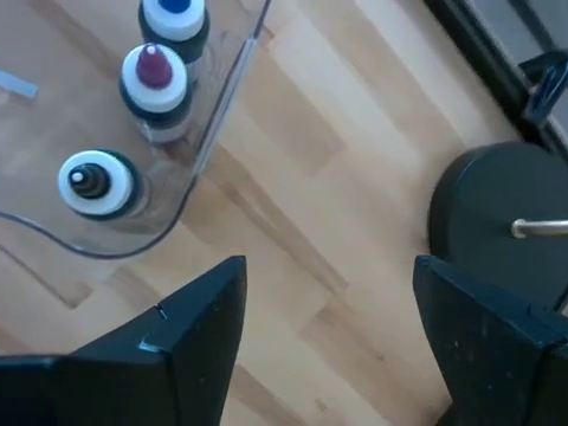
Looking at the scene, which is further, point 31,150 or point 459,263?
point 459,263

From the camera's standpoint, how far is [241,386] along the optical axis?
28.3 centimetres

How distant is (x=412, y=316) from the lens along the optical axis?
32.1 cm

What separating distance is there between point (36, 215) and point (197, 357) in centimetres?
22.9

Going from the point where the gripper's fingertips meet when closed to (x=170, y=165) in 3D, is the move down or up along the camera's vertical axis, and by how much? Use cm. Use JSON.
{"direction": "up", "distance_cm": 5.1}

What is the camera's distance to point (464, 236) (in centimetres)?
30.3

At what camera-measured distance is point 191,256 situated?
27.4cm

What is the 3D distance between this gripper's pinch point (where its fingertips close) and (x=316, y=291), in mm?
195

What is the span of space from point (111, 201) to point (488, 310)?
0.503 feet

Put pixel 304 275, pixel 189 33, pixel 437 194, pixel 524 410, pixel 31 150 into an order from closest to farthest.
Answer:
pixel 524 410 < pixel 189 33 < pixel 31 150 < pixel 304 275 < pixel 437 194

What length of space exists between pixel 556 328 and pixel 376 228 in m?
0.25

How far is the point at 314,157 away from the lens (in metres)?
0.30

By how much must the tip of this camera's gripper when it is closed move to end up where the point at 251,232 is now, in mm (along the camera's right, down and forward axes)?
(-40, -4, 176)

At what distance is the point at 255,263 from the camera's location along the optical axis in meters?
0.29

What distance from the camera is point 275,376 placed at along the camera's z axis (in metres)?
0.29

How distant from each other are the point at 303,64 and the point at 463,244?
0.626 ft

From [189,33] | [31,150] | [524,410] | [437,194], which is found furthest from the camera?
[437,194]

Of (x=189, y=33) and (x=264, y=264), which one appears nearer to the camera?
(x=189, y=33)

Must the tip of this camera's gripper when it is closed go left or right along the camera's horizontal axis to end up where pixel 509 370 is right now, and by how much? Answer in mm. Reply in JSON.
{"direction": "right", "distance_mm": 23}

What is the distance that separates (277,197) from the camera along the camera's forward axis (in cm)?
28.9

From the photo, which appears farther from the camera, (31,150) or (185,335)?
(31,150)

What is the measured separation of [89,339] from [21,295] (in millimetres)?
49

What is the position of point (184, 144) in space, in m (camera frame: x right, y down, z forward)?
(-0.069, -0.048, 0.272)

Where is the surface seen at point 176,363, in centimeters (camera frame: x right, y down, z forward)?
(-1.7, 2.4, 6.1)

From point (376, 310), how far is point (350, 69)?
197 mm

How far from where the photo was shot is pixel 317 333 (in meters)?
0.30

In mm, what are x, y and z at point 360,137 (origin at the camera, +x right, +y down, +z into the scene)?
(62, -61, 307)
